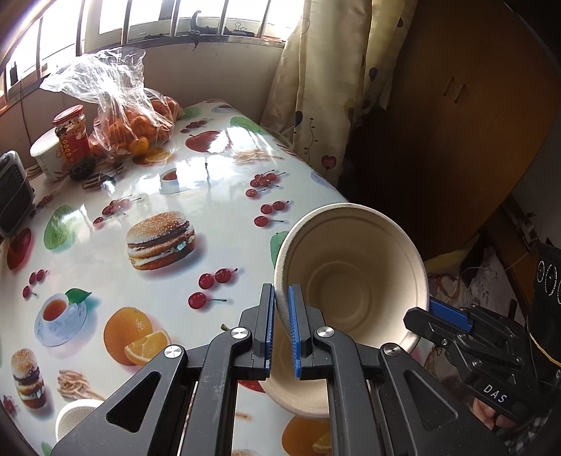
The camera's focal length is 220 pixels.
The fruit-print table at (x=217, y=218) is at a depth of 28.7 centimetres.
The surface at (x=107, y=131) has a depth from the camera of 27.7 centimetres.
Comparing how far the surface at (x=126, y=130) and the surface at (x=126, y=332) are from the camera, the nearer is the surface at (x=126, y=332).
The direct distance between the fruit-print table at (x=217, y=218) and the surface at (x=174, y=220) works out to 6.1 centimetres.
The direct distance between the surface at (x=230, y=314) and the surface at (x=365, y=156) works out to 94.8 centimetres.
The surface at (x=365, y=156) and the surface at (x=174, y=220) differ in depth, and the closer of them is the surface at (x=174, y=220).
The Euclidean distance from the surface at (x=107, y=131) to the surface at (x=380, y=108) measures 97.6 centimetres.
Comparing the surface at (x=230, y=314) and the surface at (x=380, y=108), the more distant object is the surface at (x=380, y=108).
